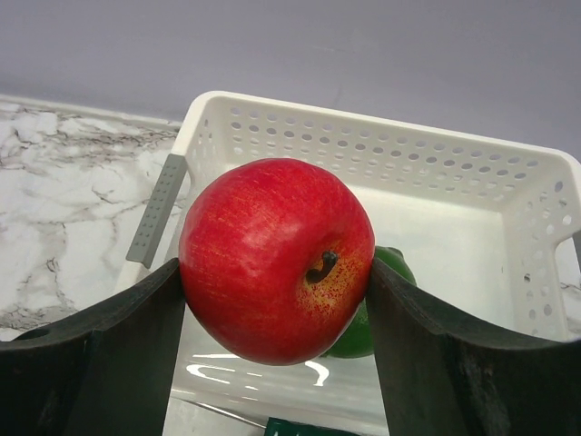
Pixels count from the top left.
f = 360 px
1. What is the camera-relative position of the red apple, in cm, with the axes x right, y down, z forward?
(-0.6, 1.2, 10.7)
